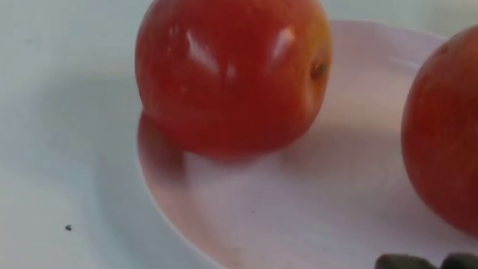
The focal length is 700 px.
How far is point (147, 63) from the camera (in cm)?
26.5
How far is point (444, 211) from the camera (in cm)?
25.6
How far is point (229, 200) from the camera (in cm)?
28.6
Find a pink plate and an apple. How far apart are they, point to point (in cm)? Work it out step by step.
Pink plate: pixel (294, 224), depth ≈ 27.6 cm
Apple: pixel (470, 108), depth ≈ 23.4 cm
Gap across the image ≈ 6.5 cm
Depth gap = 27.6 - 23.4 = 4.2 cm
Distance = √(gap across the image² + depth gap²) = √(6.5² + 4.2²) = 7.7 cm
